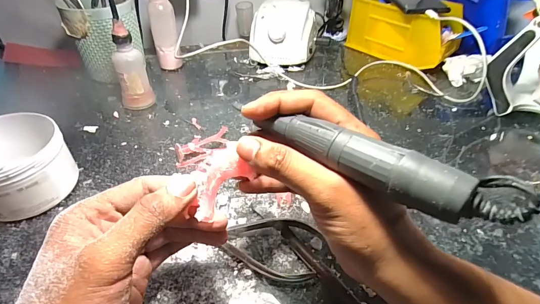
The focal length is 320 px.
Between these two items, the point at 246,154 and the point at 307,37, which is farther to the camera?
the point at 307,37

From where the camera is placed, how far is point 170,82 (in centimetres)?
50.5

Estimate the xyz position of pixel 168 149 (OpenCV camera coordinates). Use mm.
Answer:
(-120, -3, 382)

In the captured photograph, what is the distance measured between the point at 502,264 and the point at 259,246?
0.21 m

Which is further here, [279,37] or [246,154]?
[279,37]

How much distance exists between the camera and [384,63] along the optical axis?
21.92 inches

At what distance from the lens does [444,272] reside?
0.602 ft

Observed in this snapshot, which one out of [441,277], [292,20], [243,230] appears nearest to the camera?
[441,277]

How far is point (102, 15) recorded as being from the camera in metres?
0.43

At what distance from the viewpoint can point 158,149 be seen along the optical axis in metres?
0.38

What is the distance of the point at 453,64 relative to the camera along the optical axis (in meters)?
0.53

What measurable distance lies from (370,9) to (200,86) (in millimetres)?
312

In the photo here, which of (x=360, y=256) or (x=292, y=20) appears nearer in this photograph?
(x=360, y=256)

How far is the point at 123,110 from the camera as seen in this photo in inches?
17.47

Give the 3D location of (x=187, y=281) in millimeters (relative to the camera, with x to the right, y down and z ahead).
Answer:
(-67, 105, 259)

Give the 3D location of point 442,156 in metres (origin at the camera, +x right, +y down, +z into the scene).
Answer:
(0.208, 0.005, 0.388)

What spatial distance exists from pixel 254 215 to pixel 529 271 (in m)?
0.24

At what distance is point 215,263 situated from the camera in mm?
272

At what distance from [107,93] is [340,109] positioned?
405mm

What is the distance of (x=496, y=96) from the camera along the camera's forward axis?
43.8cm

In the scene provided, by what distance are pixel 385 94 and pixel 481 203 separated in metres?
0.37

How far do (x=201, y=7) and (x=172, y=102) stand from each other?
0.25 metres

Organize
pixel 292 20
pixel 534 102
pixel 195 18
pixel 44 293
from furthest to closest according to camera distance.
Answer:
pixel 195 18 > pixel 292 20 > pixel 534 102 > pixel 44 293
